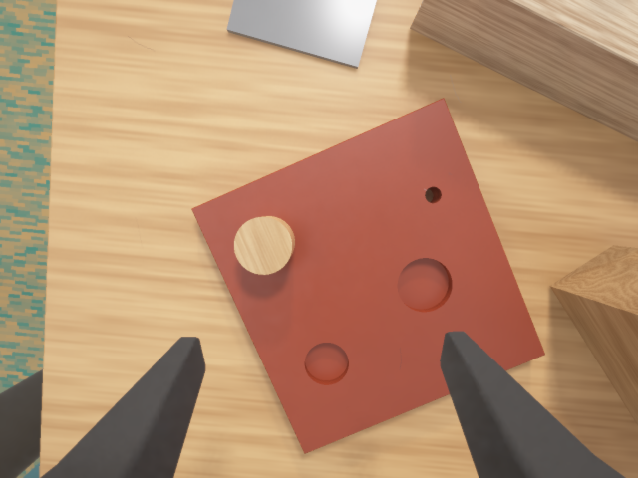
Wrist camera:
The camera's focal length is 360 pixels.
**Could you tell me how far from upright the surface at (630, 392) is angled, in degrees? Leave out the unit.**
0

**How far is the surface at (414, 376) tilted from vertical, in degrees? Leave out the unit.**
90

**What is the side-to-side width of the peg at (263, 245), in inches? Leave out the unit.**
1

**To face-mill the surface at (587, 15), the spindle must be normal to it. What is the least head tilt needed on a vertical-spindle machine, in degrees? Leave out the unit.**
0

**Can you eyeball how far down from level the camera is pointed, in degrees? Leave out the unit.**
85

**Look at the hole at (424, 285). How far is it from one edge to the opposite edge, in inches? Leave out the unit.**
1

